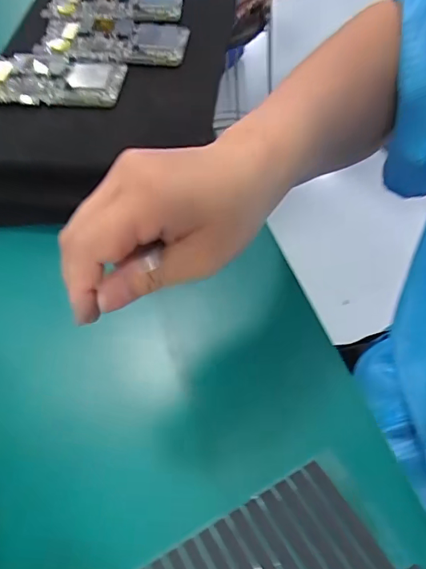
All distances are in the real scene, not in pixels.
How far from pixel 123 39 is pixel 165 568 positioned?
500 mm

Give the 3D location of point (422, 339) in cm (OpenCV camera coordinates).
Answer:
(13.3, 3.8, 27.3)

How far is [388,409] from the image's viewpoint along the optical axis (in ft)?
1.080

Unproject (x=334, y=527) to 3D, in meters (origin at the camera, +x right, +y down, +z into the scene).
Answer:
(0.078, 0.157, 0.247)

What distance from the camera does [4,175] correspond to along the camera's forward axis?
15.35 inches

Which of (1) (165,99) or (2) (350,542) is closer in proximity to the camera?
(2) (350,542)

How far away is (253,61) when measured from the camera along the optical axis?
52.53 inches

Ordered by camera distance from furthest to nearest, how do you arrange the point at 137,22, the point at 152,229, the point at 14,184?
the point at 137,22, the point at 14,184, the point at 152,229

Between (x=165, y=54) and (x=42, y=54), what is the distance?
12.4 centimetres

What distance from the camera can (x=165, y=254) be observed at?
211mm

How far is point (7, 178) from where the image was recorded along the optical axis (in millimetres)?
391

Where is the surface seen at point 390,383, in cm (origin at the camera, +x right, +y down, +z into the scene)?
(14.3, 8.3, 33.7)

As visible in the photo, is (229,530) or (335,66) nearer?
(229,530)

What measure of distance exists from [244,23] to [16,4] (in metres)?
0.501

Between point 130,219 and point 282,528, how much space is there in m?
0.211

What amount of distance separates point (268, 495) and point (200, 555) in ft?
0.195

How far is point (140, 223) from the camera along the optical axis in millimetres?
196

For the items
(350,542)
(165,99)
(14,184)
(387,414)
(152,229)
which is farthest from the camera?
(165,99)

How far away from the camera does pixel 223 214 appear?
211 mm

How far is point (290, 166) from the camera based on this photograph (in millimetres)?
262

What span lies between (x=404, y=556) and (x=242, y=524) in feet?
0.325

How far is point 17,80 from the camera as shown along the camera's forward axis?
44.1cm

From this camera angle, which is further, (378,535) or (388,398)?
(388,398)
